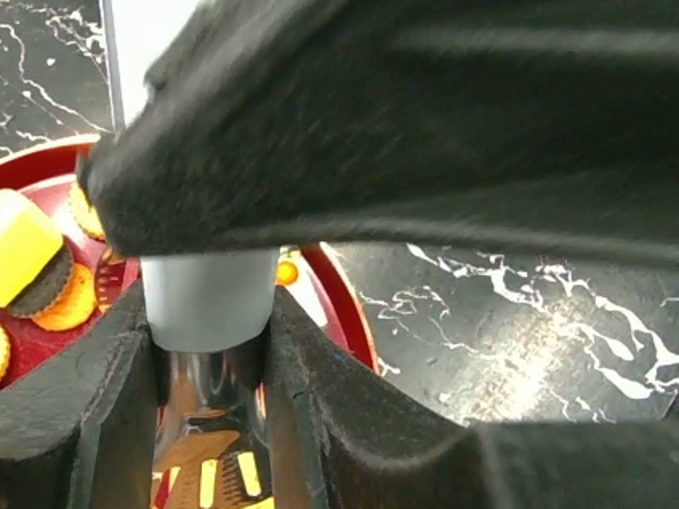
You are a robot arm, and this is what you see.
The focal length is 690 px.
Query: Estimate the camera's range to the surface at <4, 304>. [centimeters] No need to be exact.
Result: About 35 centimeters
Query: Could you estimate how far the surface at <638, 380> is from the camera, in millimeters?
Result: About 407 millimeters
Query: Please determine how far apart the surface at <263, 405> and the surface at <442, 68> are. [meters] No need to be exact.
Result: About 0.09 meters
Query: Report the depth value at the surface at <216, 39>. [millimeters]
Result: About 59 millimeters
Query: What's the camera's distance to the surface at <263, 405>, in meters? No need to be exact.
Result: About 0.13 meters
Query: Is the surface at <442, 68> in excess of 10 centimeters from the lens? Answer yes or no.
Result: No
